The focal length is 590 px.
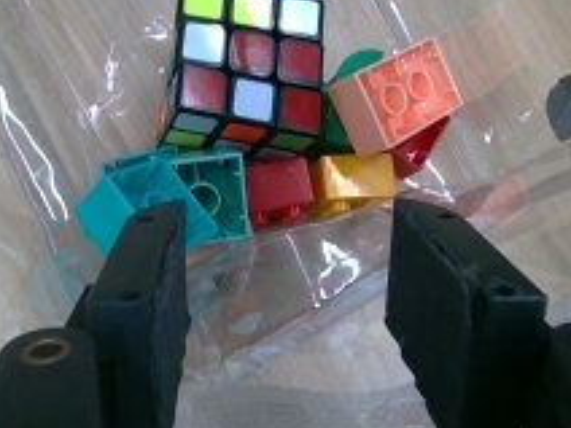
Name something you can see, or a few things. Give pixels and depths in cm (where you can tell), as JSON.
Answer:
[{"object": "peach brick", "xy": [399, 90], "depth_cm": 24.2}, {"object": "teal brick", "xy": [195, 211]}, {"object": "red brick", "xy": [281, 189], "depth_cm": 23.5}, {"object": "yellow brick", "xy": [354, 179], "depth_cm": 24.6}, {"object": "puzzle cube", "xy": [243, 65], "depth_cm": 21.2}]

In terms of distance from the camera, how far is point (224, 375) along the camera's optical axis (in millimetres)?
248

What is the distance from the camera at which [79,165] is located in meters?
0.246

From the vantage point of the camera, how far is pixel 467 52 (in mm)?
313

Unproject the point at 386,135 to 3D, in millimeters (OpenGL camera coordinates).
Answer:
(40, 31, -238)

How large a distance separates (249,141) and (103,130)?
0.072 metres

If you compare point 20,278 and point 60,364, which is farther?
point 20,278

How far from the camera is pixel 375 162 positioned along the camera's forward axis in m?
0.251

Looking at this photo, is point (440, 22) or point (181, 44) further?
point (440, 22)

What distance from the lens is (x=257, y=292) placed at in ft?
0.847

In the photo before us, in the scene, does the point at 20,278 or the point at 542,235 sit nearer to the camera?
the point at 20,278

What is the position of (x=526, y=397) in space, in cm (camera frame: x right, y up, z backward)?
(3.0, -2.3, -7.5)

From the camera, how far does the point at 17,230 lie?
0.769 ft

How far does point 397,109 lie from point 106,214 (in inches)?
4.85

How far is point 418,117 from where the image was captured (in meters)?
0.244

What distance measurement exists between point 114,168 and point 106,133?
3.1cm

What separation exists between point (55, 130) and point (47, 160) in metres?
0.014

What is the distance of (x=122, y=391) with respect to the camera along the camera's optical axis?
0.070 m
